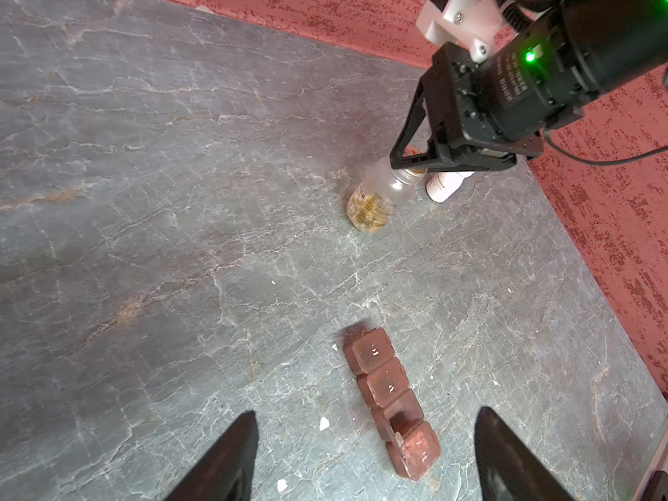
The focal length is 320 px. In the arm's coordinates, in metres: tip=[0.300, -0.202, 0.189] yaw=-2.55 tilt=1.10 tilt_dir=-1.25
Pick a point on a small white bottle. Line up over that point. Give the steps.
Small white bottle: pixel (446, 182)
Spot straight below the gripper: (246, 448)
Offset right in the image ≈ 0.203 m
Offset up in the image ≈ 0.296 m
Image right, in the arm's axes = (cos(yaw), sin(yaw)) = (cos(-2.55), sin(-2.55)) = (-0.830, -0.558)
Image up, in the arm's axes = (-sin(yaw), cos(yaw)) = (0.558, -0.830)
Move = offset right × image right + offset up × image up = 0.203 × (-0.830, -0.558) + 0.296 × (0.558, -0.830) = (-0.003, -0.359) m
Goal = tip + move = (0.300, -0.202) + (-0.003, -0.359) = (0.297, -0.561) m
Distance to move = √((-0.003)² + (-0.359)²) = 0.359 m
Lined up already (within 0.02 m)? 0.359 ≥ 0.02, so no
